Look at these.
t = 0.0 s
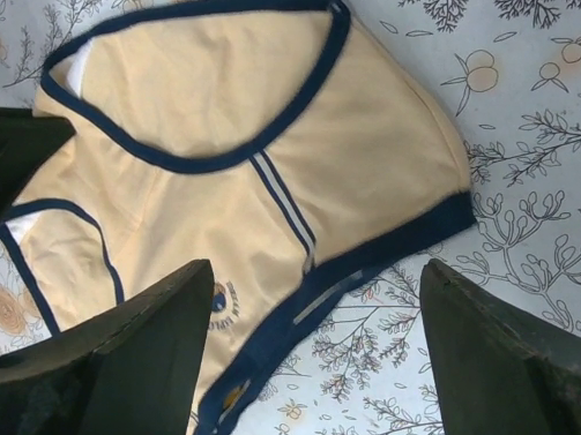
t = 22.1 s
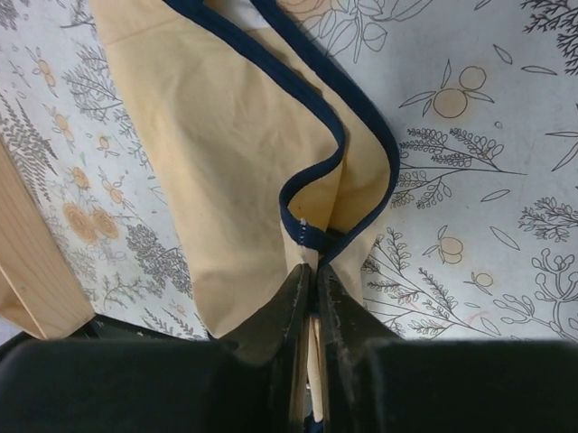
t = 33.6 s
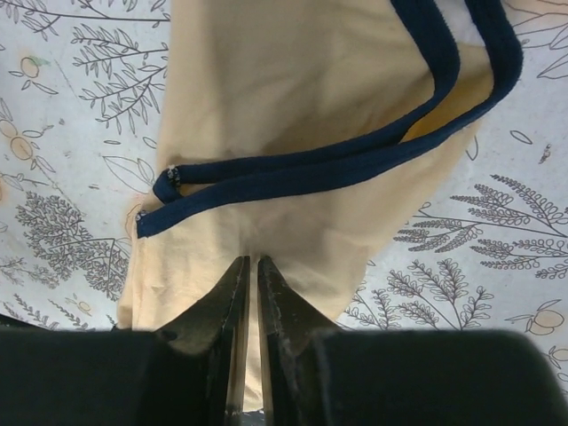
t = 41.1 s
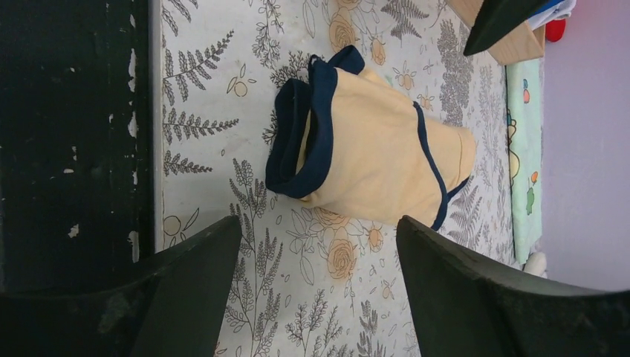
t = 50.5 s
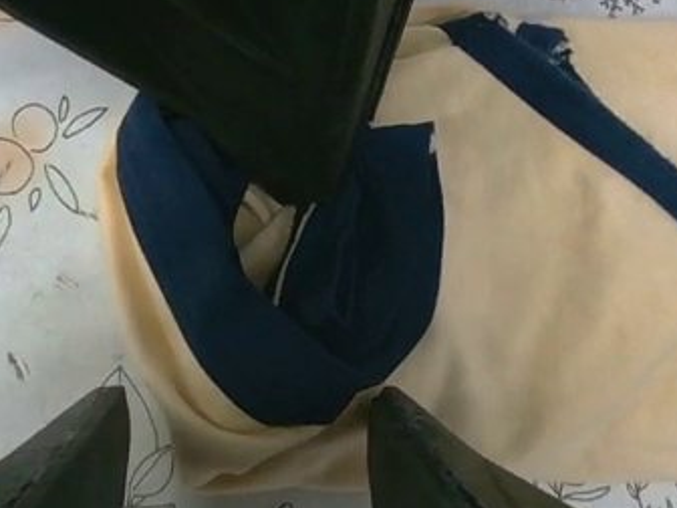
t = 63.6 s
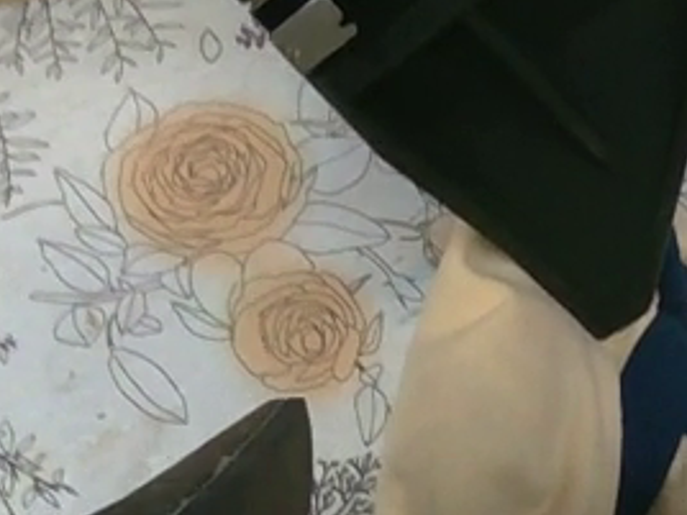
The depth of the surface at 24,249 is 23.1 cm.
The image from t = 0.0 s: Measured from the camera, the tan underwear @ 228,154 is 23.9 cm away.
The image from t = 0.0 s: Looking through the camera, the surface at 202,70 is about 23.1 cm away.
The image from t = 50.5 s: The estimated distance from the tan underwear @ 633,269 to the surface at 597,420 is 2.8 cm.
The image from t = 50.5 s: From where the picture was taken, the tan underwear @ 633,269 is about 15.9 cm away.
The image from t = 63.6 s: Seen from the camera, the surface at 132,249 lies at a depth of 23.1 cm.
